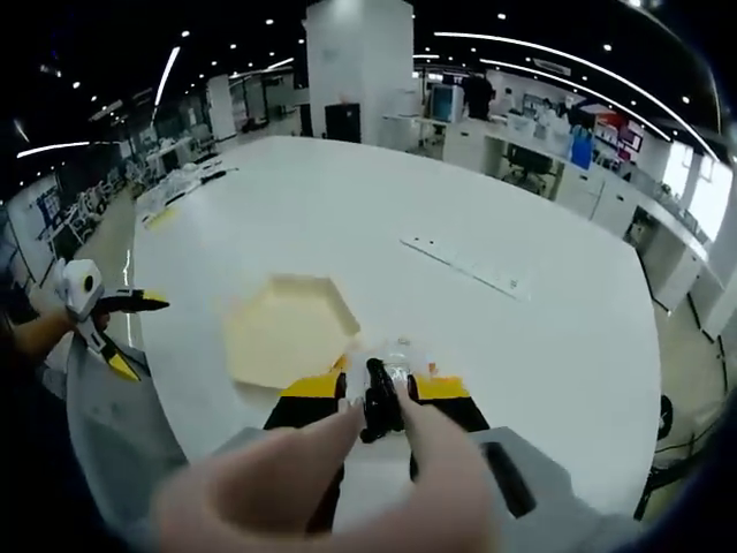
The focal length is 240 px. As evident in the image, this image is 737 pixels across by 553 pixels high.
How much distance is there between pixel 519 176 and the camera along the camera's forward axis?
109.32 inches

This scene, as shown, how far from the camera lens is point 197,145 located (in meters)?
3.885

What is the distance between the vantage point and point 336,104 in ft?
7.645

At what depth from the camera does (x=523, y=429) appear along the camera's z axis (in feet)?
0.752

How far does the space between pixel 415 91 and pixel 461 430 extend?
2.765 meters

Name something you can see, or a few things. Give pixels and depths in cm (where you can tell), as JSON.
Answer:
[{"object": "tray", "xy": [282, 331], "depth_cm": 35.2}, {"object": "thin white strip", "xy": [465, 265], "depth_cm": 46.4}, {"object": "pale clear-wrapped snack", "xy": [396, 356]}]

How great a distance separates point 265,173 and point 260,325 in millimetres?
780

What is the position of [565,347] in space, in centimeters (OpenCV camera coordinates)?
(33.1, 13.0, 31.0)

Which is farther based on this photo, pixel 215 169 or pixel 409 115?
pixel 409 115

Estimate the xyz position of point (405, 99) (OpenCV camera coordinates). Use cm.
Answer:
(33.3, -179.6, 207.2)

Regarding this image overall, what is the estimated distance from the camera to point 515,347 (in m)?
0.325

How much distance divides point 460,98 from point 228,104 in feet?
17.186

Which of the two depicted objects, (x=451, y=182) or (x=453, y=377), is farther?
(x=451, y=182)

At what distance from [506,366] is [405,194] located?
556mm

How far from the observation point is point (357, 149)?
3.584 ft

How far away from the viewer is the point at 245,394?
275 millimetres

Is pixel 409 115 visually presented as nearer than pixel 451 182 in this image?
No

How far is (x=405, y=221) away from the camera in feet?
1.917
